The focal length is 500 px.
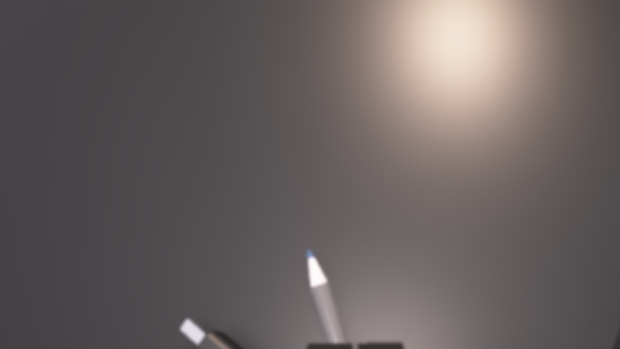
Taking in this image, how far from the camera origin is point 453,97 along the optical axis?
256 mm

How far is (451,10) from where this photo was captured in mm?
278

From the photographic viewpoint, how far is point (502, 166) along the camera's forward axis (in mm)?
235

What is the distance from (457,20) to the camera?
0.274 metres

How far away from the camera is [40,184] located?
308mm

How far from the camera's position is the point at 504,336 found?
0.674ft

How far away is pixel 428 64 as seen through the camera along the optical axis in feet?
0.877

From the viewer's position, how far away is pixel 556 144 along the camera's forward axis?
0.763ft

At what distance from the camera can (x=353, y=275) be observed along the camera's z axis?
23.4 cm
